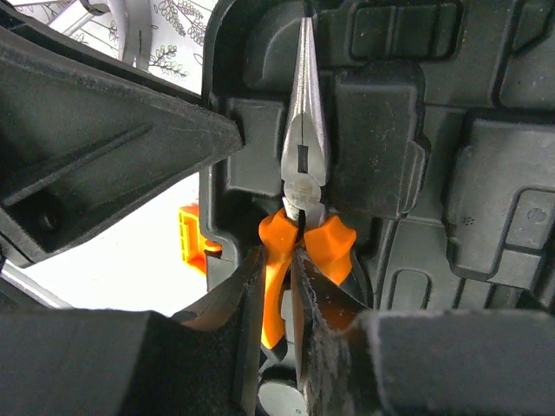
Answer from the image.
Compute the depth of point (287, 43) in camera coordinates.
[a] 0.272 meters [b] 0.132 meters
[b]
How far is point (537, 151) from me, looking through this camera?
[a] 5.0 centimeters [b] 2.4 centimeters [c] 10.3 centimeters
[c]
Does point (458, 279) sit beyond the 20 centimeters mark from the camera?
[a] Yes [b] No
[b]
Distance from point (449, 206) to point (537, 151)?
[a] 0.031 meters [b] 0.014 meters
[a]
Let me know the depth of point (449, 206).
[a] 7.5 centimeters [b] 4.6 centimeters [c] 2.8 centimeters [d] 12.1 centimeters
[d]
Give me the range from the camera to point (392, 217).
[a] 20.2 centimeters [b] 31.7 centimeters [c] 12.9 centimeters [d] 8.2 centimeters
[c]
